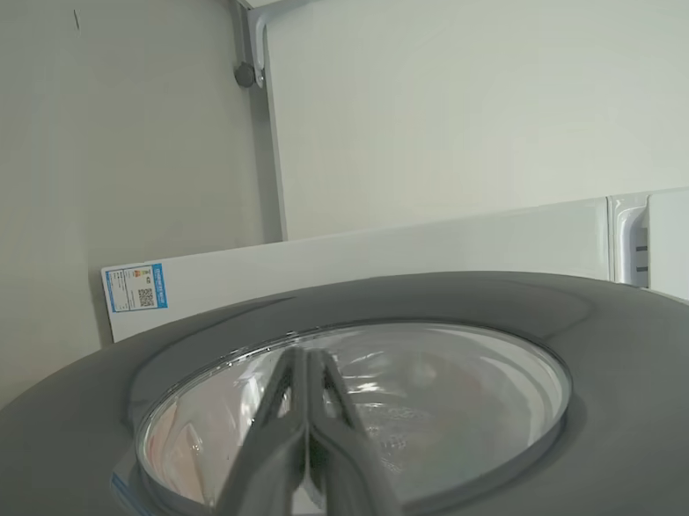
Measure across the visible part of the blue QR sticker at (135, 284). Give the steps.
Physical size ~ 6.4 cm
Edge pixels: (133, 267), (138, 310)
Apparent size = sqrt((138 - 133)**2 + (310 - 267)**2) = 43 px
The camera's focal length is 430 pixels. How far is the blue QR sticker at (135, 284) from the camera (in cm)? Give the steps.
Depth = focal length * physical size / apparent size = 430 * 6.4 / 43 = 64.0 cm
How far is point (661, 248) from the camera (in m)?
0.457
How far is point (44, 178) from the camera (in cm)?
58.7
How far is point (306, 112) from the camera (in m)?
1.067
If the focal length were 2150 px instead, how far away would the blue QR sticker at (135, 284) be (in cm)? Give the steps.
Depth = focal length * physical size / apparent size = 2150 * 6.4 / 43 = 320.0 cm
